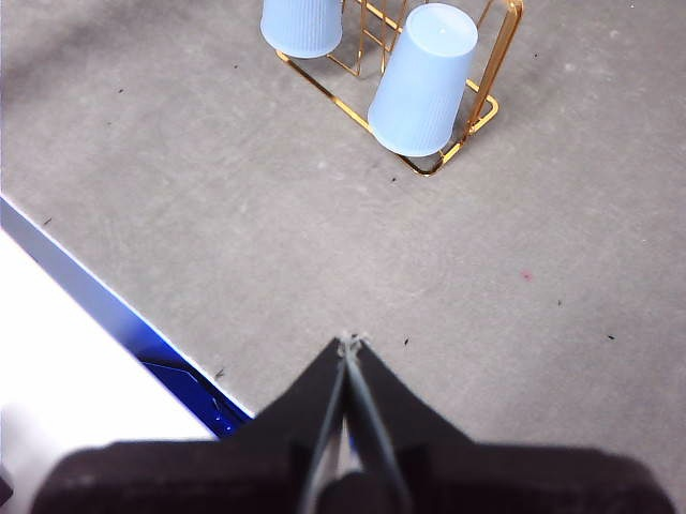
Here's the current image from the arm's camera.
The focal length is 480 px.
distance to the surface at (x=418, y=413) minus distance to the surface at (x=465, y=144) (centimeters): -41.6
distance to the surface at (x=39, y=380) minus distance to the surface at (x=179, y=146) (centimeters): -9.4
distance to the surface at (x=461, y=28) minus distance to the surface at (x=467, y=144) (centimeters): -14.0
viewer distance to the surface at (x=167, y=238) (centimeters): 44.7
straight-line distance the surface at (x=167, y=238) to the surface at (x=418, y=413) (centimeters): 40.4
